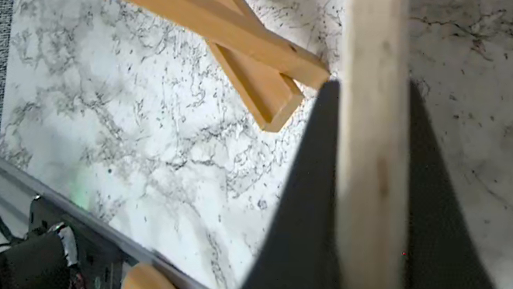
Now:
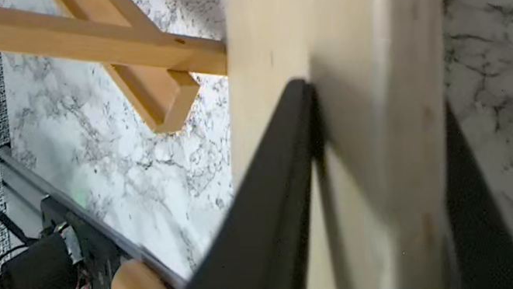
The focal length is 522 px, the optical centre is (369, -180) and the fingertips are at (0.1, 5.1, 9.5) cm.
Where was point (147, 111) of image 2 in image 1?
[257, 108]
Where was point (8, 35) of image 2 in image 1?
out of view
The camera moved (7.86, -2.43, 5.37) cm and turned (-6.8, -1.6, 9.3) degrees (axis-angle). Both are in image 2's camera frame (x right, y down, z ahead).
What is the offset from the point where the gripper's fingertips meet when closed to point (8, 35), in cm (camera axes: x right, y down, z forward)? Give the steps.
Match in image 1: out of view, so can't triangulate
Estimated depth ≈ 26.6 cm
Right of the camera ≈ -18.4 cm
Down from the camera ≈ 10.3 cm
Offset = (right, down, depth) - fingertips = (-18.4, 10.3, 26.6) - (0.1, 5.1, 9.5) = (-18.5, 5.2, 17.1) cm
Is that point where the fingertips would close? no
